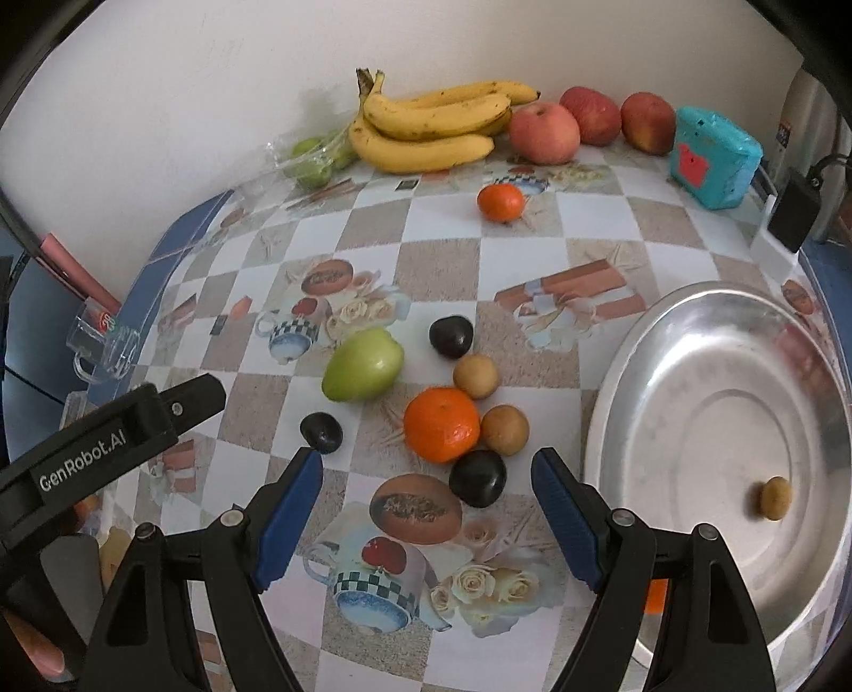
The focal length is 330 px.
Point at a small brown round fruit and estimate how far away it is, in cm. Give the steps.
Pixel: (505, 430)
Opposite edges: (494, 451), (516, 407)
Span in pixels = sqrt((516 - 494)**2 + (451 - 407)**2) = 49 px
True span ~ 2.5 cm
Distance from the camera = focal length * true span / span in pixels = 330 * 2.5 / 49 = 16.8 cm
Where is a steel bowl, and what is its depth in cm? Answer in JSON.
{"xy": [666, 341], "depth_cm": 15.4}
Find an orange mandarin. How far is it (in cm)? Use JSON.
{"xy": [441, 425], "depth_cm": 15.6}
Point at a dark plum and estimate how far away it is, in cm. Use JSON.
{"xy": [478, 478], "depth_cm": 15.0}
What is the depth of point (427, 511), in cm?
16.9
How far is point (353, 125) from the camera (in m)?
0.304
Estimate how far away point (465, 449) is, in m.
0.158
